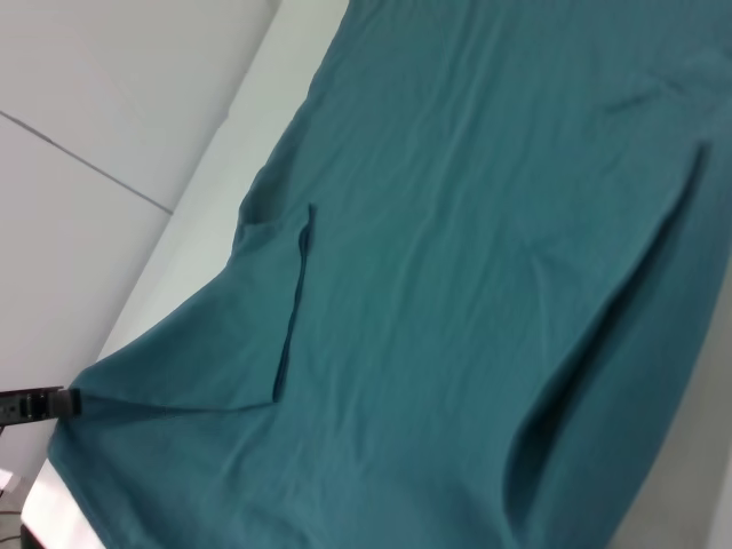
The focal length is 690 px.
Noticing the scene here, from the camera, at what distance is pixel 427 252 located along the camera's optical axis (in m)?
0.409

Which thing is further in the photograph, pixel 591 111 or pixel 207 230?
pixel 207 230

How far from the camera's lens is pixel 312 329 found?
473 mm

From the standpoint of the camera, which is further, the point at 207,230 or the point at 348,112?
the point at 207,230

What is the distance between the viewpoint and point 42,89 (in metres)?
0.914

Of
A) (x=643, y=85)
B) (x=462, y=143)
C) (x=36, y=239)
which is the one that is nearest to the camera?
(x=643, y=85)

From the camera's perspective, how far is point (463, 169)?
42.2 centimetres

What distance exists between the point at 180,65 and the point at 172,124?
3.46 inches

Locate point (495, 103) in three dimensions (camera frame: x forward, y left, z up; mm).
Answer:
(433, -77, 108)

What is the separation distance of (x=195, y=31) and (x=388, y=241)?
2.406 ft

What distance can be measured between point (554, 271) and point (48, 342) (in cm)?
78.0

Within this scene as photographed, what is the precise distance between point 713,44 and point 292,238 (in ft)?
1.117

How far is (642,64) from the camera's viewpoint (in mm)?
342

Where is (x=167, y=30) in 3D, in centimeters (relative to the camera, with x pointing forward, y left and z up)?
(101.5, 29.7, 35.8)

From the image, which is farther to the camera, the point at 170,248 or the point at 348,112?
the point at 170,248

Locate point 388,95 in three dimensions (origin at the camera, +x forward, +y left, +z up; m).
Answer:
(0.574, -0.013, 0.150)

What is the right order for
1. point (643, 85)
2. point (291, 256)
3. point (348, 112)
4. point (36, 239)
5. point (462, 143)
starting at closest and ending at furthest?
1. point (643, 85)
2. point (462, 143)
3. point (291, 256)
4. point (348, 112)
5. point (36, 239)

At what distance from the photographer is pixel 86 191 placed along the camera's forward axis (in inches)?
37.21

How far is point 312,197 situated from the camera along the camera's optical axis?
58.7cm

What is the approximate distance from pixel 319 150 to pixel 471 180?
0.248 m

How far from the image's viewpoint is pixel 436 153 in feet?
1.507

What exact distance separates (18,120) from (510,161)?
746 millimetres

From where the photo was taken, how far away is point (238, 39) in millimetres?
1081
